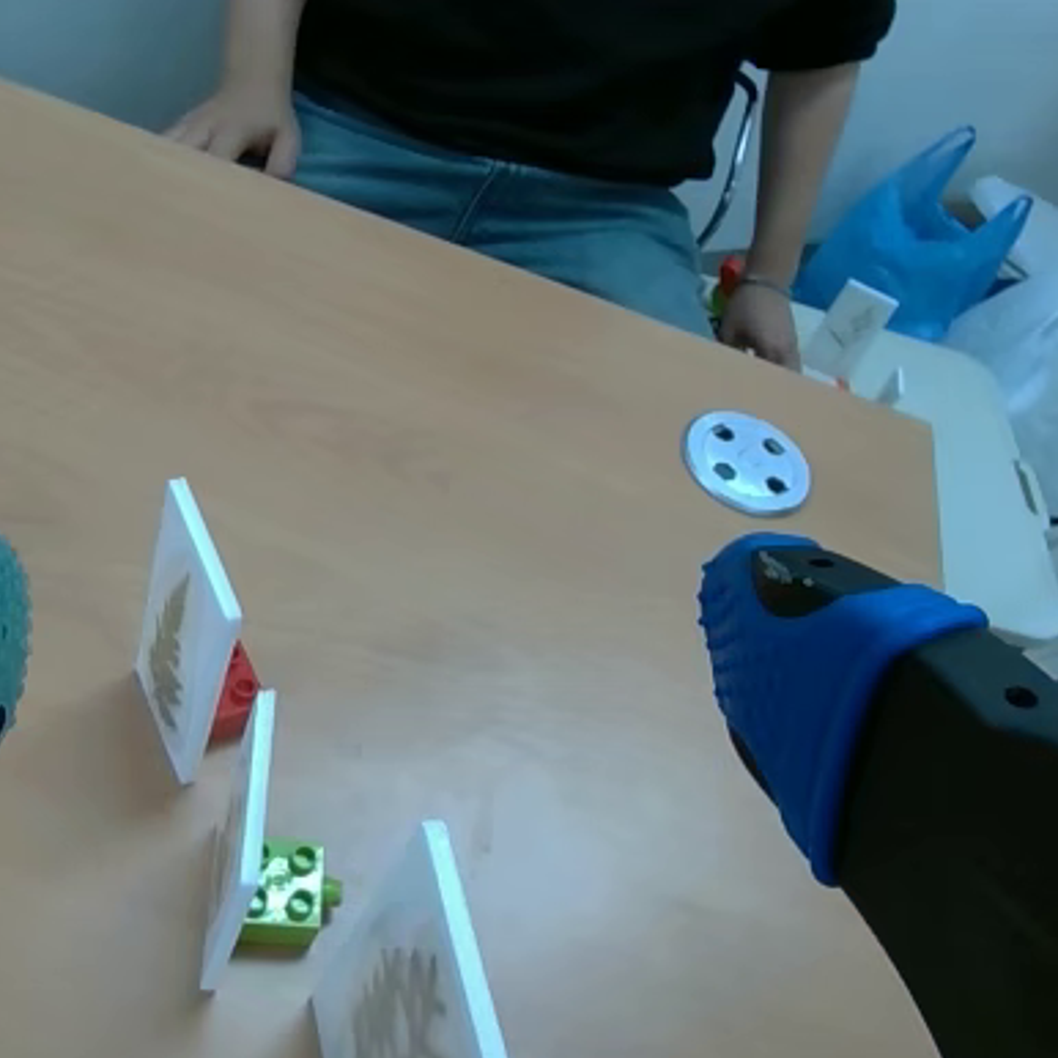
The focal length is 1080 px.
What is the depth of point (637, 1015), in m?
0.404
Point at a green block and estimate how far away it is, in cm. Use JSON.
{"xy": [294, 900], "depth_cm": 37.8}
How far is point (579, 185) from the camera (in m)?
0.979
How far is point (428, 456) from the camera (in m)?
0.558
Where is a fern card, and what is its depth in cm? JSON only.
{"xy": [190, 626], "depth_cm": 36.4}
